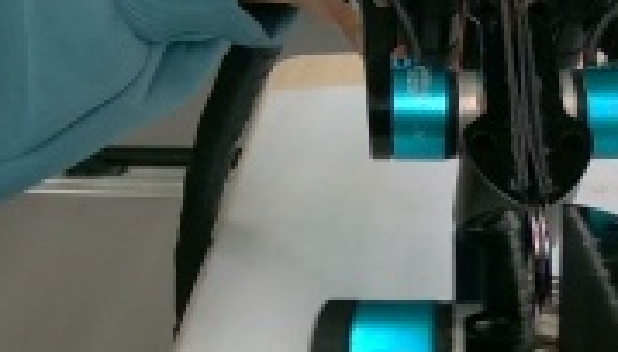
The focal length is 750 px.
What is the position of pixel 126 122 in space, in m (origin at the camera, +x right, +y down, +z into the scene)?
(-0.068, -0.020, 0.310)

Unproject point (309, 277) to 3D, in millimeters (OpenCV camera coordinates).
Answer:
(1, 55, 408)

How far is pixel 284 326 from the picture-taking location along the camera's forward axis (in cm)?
38.1

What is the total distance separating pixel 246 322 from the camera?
1.269 feet

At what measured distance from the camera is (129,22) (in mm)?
292

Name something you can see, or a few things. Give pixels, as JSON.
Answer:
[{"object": "ring", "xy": [536, 246]}]

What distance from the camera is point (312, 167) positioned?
0.492m

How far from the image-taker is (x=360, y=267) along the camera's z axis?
1.336ft

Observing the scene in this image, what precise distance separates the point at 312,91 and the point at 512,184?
48.4 cm

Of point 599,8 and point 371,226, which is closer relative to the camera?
point 599,8

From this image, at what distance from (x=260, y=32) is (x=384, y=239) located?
0.175 meters

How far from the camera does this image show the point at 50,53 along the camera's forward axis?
0.959 feet

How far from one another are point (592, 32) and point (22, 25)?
0.220m

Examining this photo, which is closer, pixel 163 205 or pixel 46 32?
pixel 46 32

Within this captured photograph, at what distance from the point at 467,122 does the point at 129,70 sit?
0.201 m

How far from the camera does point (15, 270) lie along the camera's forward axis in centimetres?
168.8

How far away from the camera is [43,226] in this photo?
180.4 centimetres

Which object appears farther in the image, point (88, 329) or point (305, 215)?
point (88, 329)
